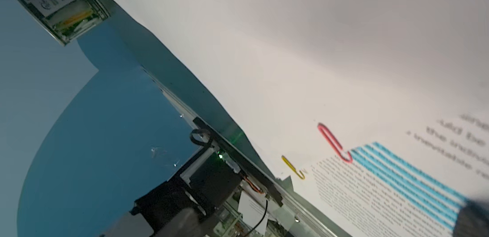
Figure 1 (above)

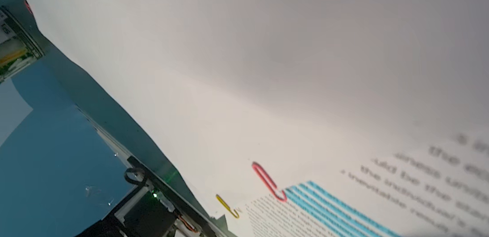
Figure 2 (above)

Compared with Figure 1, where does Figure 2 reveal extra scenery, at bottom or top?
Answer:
top
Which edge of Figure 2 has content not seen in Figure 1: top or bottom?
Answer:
top
